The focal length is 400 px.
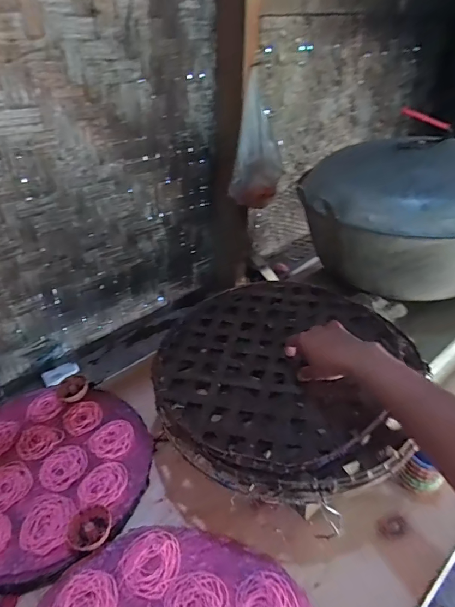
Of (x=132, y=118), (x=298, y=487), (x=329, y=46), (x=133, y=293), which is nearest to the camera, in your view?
(x=298, y=487)

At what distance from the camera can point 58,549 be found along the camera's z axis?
555 mm

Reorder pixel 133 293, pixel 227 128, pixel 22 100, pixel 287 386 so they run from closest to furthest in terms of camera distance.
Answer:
pixel 287 386 → pixel 22 100 → pixel 227 128 → pixel 133 293

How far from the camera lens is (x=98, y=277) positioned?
39.05 inches

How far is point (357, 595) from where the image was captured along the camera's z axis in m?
0.524

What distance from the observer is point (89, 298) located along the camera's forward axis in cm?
99.8

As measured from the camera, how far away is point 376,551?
1.853ft

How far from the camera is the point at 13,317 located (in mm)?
886

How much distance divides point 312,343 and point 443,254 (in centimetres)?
30.5

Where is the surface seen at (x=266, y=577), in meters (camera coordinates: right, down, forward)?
(0.052, 0.365, 0.535)

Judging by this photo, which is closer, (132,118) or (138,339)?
(132,118)

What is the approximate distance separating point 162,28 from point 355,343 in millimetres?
750

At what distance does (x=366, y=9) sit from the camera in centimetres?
122.0

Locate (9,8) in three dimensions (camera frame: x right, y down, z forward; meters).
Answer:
(-0.343, -0.464, 0.631)

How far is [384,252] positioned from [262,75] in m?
0.648

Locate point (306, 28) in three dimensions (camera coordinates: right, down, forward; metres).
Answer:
(0.219, -0.764, 1.116)

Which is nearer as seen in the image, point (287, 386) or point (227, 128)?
point (287, 386)

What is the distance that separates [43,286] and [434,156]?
0.857m

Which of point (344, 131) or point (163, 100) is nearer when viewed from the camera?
point (163, 100)

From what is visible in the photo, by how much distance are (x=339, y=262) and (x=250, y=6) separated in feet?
1.862

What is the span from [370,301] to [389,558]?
0.435 metres

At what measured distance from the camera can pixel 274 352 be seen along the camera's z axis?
67.4 cm

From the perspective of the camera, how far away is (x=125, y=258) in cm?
102.6
